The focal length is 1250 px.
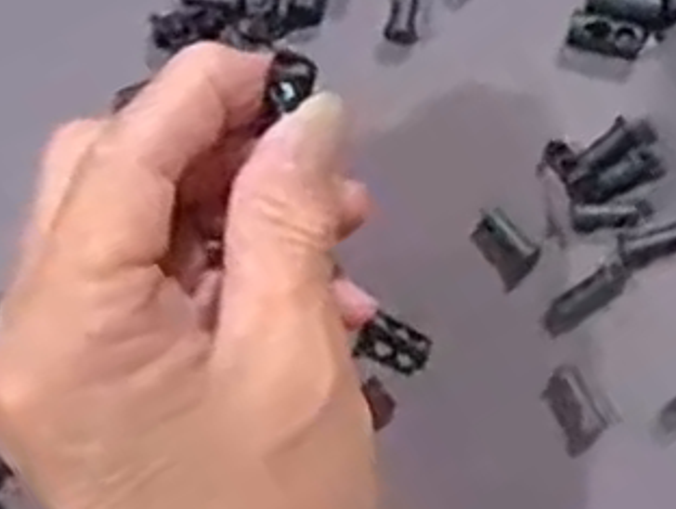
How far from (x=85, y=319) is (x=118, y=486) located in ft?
0.10

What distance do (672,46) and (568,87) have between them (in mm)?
28

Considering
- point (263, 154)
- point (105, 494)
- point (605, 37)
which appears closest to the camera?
point (105, 494)

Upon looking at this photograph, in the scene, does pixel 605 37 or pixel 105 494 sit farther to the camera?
pixel 605 37

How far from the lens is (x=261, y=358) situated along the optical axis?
8.85 inches

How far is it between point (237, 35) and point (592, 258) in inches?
4.03

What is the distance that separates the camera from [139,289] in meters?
0.23

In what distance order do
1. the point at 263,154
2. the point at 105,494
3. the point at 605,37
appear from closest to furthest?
the point at 105,494 → the point at 263,154 → the point at 605,37

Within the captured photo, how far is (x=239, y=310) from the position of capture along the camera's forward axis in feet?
0.77

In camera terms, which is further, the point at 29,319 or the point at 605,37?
the point at 605,37

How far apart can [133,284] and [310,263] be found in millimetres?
32

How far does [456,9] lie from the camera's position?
12.29 inches

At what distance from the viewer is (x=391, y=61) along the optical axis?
1.028 feet

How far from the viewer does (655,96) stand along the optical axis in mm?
300

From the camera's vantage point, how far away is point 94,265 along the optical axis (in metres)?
0.22

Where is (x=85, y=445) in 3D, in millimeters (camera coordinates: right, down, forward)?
(-42, 32, 219)

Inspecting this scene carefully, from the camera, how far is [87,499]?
0.724ft

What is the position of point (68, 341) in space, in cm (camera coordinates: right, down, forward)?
(-4.5, 1.5, 21.9)

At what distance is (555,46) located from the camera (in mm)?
309

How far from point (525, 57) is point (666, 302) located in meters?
0.07

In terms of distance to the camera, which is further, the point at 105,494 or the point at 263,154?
the point at 263,154

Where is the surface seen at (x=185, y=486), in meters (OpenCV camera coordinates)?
(-0.026, 0.040, 0.220)

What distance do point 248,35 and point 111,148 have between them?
0.292 feet
